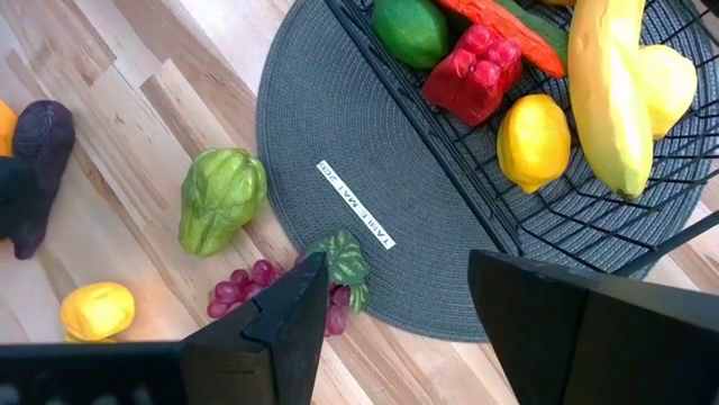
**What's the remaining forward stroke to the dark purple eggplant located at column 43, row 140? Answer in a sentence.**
To be level with the dark purple eggplant located at column 43, row 140, the gripper must still advance 24.4 centimetres.

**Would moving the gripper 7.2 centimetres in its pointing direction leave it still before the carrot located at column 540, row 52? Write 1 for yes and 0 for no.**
1

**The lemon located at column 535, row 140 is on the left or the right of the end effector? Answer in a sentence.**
For alignment with the lemon located at column 535, row 140, the direction of travel is right.

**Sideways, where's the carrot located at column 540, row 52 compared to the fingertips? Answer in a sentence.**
The left/right gap between the gripper fingers and the carrot located at column 540, row 52 measures 11.0 centimetres to the right.

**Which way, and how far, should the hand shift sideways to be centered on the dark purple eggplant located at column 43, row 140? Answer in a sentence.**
To line the gripper up with the dark purple eggplant located at column 43, row 140, it needs to move 31.7 centimetres to the left.

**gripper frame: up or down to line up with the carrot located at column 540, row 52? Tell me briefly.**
Go up.

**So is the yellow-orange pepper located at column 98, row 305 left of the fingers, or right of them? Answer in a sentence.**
To center on the yellow-orange pepper located at column 98, row 305, the arm must translate left.

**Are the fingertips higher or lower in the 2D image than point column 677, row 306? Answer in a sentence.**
In the 2D image, the fingertips appear higher than point column 677, row 306.

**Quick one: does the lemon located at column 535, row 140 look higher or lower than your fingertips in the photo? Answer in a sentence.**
In the photo, the lemon located at column 535, row 140 appears higher than the fingertips.

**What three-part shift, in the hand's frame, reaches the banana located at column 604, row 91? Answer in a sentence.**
The three-part move needed to put the fingertips on the banana located at column 604, row 91 is 14.0 centimetres to the right, 4.2 centimetres up and 14.3 centimetres forward.

